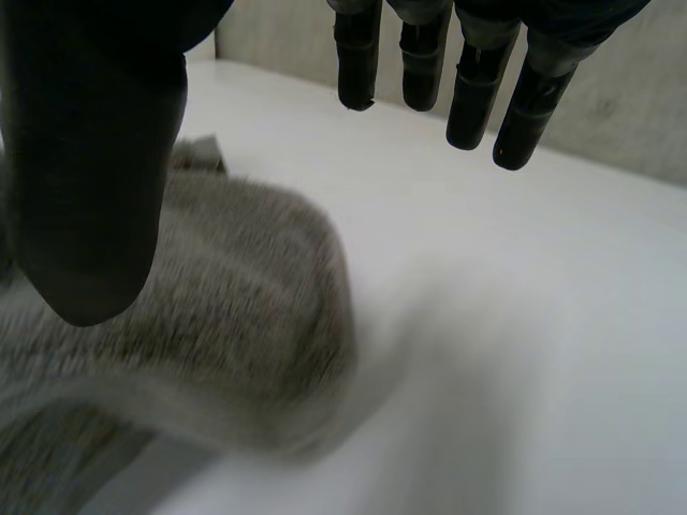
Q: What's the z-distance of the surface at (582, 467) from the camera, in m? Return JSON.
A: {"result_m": 0.205}
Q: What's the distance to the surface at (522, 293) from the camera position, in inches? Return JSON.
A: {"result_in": 12.9}
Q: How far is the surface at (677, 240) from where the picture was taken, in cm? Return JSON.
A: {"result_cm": 42.8}
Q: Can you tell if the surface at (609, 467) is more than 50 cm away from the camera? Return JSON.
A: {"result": false}
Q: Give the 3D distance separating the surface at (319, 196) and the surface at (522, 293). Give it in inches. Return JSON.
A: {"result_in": 9.3}
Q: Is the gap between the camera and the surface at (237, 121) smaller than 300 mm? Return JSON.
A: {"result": false}
